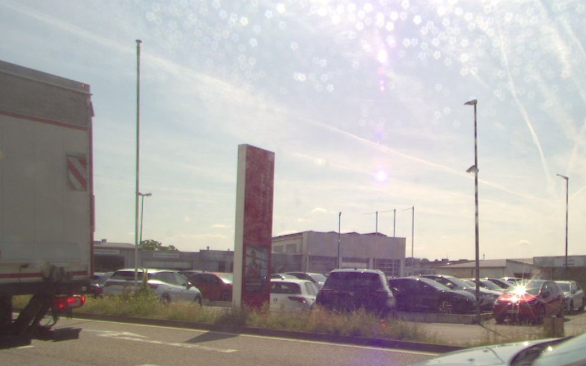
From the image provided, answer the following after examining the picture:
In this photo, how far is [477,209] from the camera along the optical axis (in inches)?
798

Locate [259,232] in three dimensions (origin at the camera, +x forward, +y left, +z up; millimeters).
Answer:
(14288, 831, -1237)

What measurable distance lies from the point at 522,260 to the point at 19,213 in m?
46.8

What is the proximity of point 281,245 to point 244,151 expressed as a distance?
62.8m

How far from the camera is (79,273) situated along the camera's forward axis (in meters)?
7.44

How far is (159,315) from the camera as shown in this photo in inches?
538

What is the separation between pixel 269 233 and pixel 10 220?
323 inches

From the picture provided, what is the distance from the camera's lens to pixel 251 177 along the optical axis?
46.7 ft

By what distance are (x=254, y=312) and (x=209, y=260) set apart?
53189mm

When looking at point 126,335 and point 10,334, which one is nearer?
point 10,334

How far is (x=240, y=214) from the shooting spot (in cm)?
1404

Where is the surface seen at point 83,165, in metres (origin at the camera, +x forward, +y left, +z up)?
(7.64, 2.65, 0.18)

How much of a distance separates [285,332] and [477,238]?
11795 mm

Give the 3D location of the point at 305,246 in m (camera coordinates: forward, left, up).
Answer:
(68.07, -1.62, -7.55)

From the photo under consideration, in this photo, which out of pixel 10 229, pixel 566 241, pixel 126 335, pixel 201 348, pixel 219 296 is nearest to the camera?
pixel 10 229

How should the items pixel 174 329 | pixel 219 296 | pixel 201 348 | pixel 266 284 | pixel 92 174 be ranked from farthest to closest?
1. pixel 219 296
2. pixel 266 284
3. pixel 174 329
4. pixel 201 348
5. pixel 92 174

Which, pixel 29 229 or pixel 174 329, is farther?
pixel 174 329

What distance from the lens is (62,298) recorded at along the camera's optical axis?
7.51 metres

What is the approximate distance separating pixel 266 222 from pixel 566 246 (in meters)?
26.7

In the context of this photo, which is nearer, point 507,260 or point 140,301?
point 140,301

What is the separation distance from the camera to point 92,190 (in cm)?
765

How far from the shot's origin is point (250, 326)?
1159 cm

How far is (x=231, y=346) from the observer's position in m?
9.62
